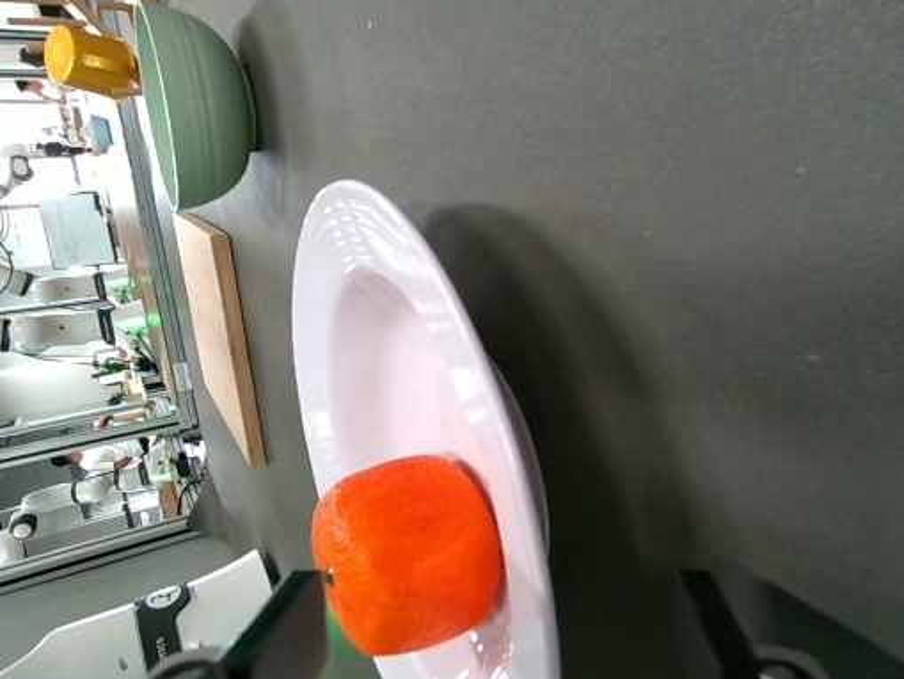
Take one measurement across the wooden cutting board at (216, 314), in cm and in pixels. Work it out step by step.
Real span ≈ 23.8 cm
Opposite edges: (200, 219), (240, 449)
Span in pixels = √((240 - 200)² + (449 - 219)²) = 233 px
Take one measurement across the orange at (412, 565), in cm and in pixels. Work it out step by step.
Real span ≈ 6.2 cm
Opposite edges: (380, 466), (438, 642)
Span in pixels = √((438 - 380)² + (642 - 466)²) = 185 px
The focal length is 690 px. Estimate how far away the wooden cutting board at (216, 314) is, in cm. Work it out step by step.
Depth = focal length · real span / span in pixels = 690 · 23.8 / 233 = 70.5 cm
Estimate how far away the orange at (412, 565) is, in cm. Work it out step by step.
Depth = focal length · real span / span in pixels = 690 · 6.2 / 185 = 23.1 cm
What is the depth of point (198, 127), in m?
0.412
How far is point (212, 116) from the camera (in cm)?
41.6
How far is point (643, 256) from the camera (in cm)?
15.9
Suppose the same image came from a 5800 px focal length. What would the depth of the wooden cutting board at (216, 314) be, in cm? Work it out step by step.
Depth = focal length · real span / span in pixels = 5800 · 23.8 / 233 = 592.4 cm
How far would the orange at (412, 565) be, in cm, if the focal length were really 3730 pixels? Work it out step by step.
Depth = focal length · real span / span in pixels = 3730 · 6.2 / 185 = 125.0 cm
